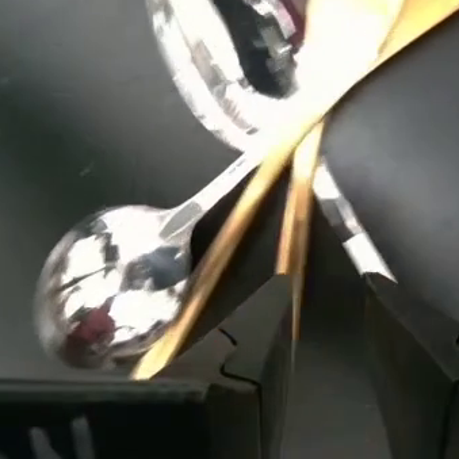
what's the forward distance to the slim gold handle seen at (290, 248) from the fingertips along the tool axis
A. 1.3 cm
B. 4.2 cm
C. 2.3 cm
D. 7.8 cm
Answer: C. 2.3 cm
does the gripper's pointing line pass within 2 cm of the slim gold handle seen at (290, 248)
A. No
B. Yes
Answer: B. Yes
